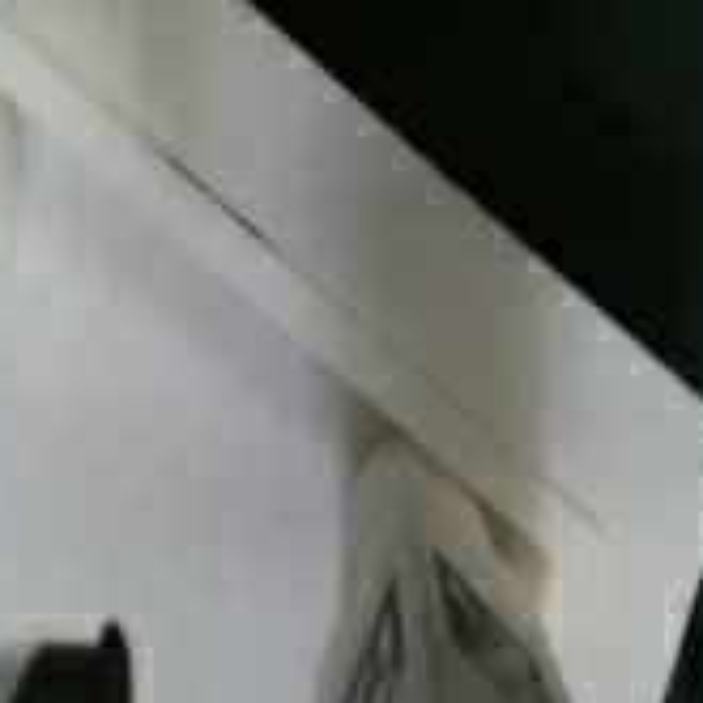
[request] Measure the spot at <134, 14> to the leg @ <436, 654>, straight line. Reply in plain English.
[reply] 8.2 cm
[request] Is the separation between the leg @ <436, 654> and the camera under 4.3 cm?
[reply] No.
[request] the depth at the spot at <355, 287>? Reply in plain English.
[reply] 12.4 cm.
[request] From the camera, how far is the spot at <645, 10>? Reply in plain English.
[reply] Roughly 14.6 cm.
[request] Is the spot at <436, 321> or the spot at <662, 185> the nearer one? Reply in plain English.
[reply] The spot at <436, 321> is the nearer one.
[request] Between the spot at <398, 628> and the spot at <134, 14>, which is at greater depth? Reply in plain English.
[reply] The spot at <134, 14> sits farther back.
